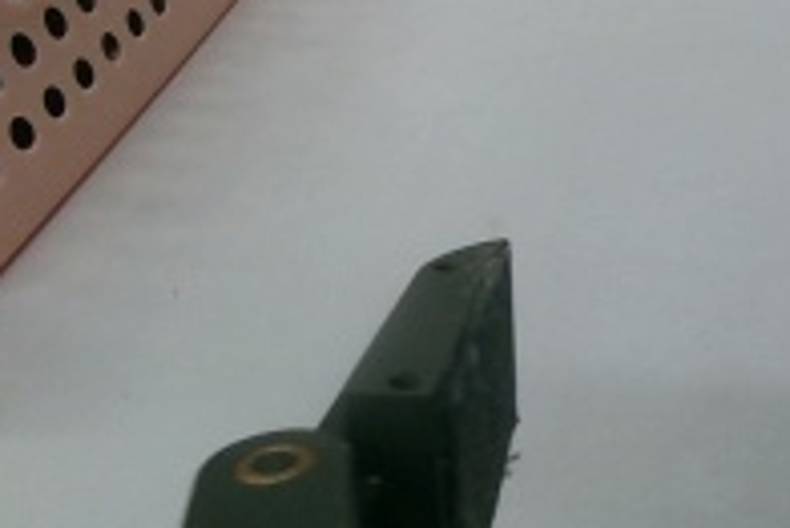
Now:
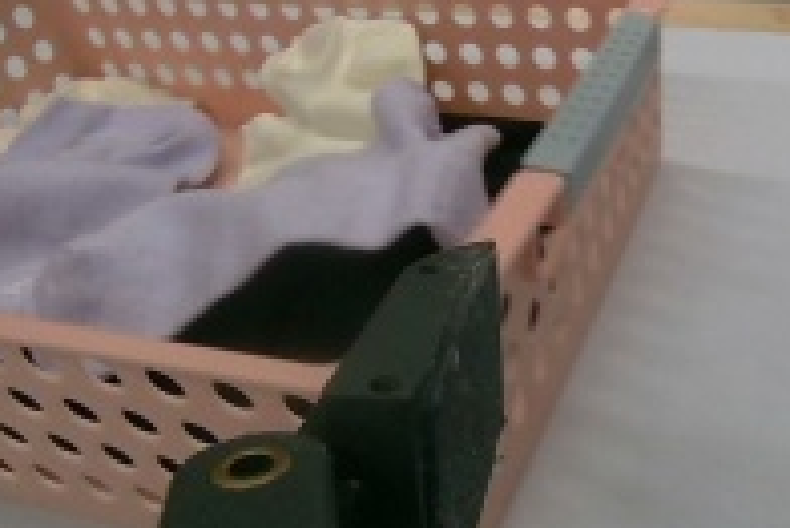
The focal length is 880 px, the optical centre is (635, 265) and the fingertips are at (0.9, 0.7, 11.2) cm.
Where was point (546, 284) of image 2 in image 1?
[29, 20]
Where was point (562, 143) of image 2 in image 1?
out of view
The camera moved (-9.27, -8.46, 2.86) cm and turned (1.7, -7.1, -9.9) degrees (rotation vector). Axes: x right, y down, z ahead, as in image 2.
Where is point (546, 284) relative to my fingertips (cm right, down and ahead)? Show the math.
Match in image 1: (29, 20)
Lens distortion: small
Without the rotation = (29, 20) rotated by (-1.7, 7.1, 9.9) degrees = (225, -20)
Parallax in x = 225 - 546 = -321 px
Pixels from centre = 225 - 635 = -410 px
Depth = (focal length * move right - pixels from centre * move ahead) / parallax = (880 * (-9.27) - (-410) * 2.86) / (-321) = (-8157.6 - (-1172.6)) / (-321) = -6985 / (-321) = 21.8 cm
Right of the camera = (x - centre x) * depth / focal length = (546 - 635) * 21.8 / 880 = -2.2 cm
Down from the camera = (y - centre y) * depth / focal length = (284 - 265) * 21.8 / 880 = 0.5 cm
From the fingertips = (right, down, depth) - fingertips = (-2.2, 0.5, 21.8) - (0.9, 0.7, 11.2) = (-3.1, -0.2, 10.6) cm
Would the fingertips close on that exact spot? no
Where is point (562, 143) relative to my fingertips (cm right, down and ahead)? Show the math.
Match in image 1: out of view, so can't triangulate
Depth by eye ≈ 19.0 cm
Right of the camera = (x - centre x) * depth / focal length = (562 - 635) * 19.0 / 880 = -1.6 cm
Down from the camera = (y - centre y) * depth / focal length = (143 - 265) * 19.0 / 880 = -2.6 cm
From the fingertips = (right, down, depth) - fingertips = (-1.6, -2.6, 19.0) - (0.9, 0.7, 11.2) = (-2.5, -3.3, 7.8) cm
Would the fingertips close on that exact spot? no
